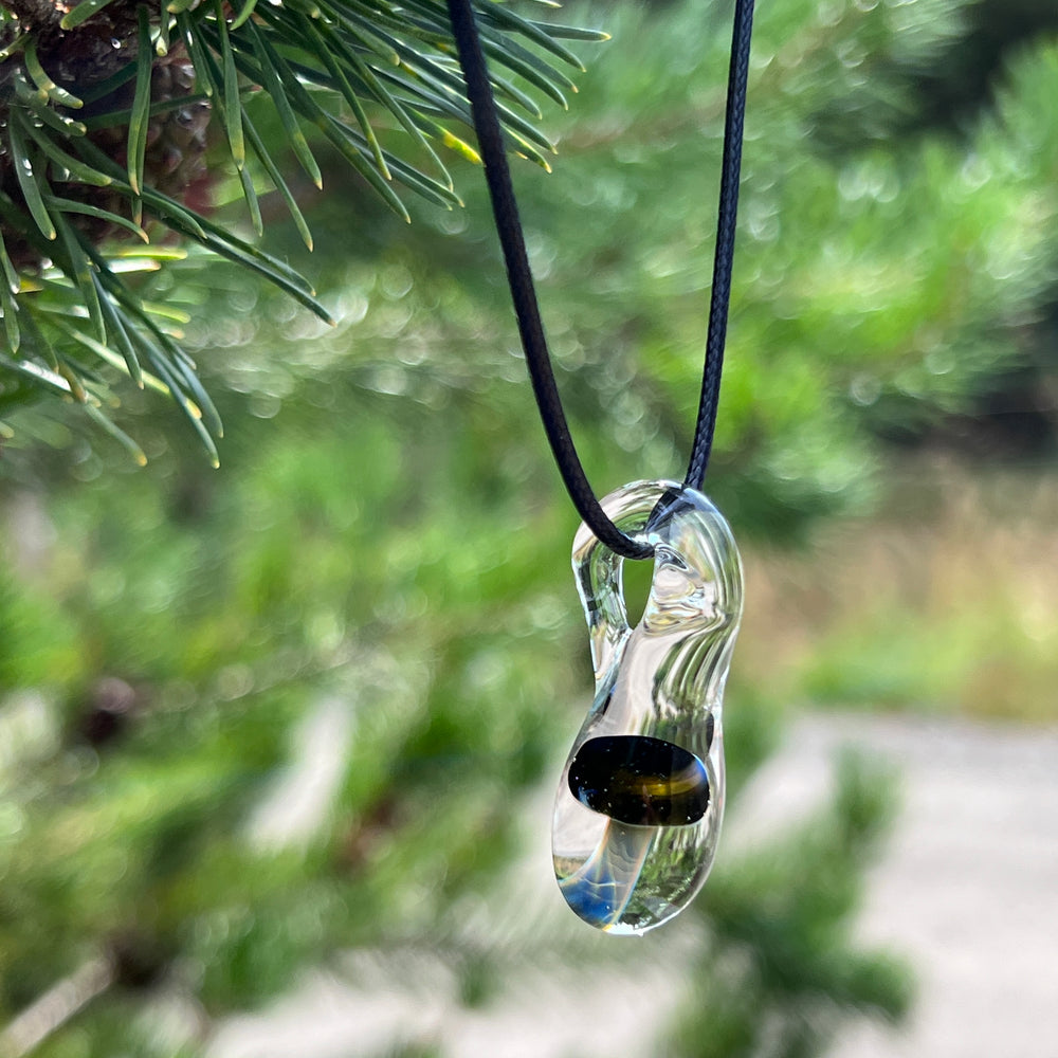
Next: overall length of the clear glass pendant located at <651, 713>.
~1.4 inches
